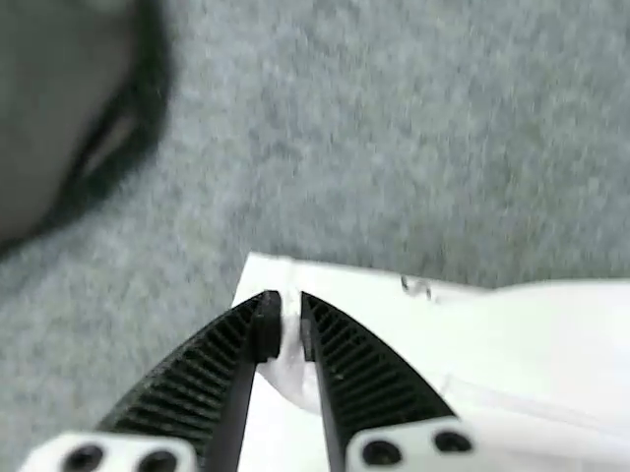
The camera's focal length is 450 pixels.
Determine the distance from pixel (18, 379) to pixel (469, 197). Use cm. around 19.6 centimeters
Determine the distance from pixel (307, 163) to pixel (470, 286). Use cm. around 8.5 centimeters
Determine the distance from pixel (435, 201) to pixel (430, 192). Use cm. around 0.4 centimeters
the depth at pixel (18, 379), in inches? around 6.9 inches
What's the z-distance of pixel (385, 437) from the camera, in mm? around 74 millimeters
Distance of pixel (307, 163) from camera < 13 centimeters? no
